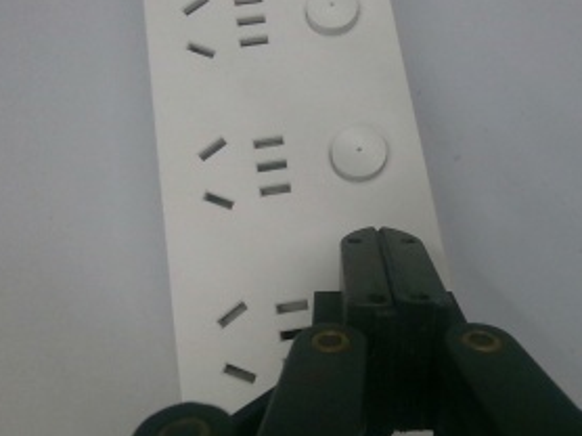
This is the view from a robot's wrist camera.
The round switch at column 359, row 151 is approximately 1.3 centimeters in width.
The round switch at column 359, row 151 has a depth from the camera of 11.2 centimeters.
